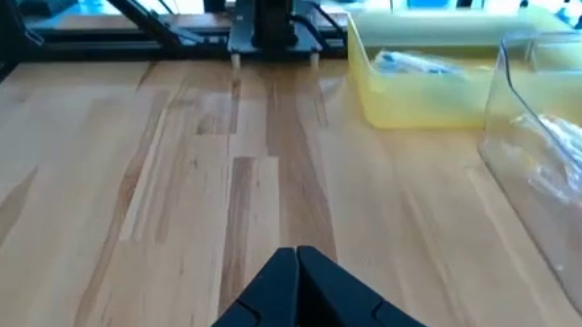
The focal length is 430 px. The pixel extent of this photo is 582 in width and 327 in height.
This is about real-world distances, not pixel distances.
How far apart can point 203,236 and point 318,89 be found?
264 mm

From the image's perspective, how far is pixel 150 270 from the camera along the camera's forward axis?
311 mm

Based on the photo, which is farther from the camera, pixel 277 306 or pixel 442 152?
pixel 442 152

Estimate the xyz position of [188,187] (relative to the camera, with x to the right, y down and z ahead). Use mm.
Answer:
(-94, 22, 386)

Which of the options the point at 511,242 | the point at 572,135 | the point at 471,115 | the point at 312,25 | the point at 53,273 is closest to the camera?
the point at 53,273

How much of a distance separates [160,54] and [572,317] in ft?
1.75

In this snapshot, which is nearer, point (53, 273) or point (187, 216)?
point (53, 273)

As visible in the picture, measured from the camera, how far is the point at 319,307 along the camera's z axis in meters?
0.08

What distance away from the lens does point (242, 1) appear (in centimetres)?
68.3

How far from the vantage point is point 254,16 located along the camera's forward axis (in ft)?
1.89

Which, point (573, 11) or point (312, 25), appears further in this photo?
point (573, 11)

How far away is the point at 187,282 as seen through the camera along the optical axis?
0.997 ft

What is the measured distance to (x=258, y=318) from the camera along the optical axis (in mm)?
66

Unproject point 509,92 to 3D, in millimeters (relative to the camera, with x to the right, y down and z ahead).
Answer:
(191, -62, 391)

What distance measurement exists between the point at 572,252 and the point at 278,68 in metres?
0.39

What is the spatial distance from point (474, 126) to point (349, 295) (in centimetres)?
43.8

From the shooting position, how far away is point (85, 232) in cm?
33.8

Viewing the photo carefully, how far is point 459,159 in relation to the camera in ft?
1.41

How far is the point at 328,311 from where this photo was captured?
0.07m

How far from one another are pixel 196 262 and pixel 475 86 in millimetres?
319

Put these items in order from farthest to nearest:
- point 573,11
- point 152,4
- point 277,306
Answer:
point 573,11
point 152,4
point 277,306

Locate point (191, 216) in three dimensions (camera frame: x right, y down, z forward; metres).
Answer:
(-0.085, 0.045, 0.358)

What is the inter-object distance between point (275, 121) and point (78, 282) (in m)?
0.26
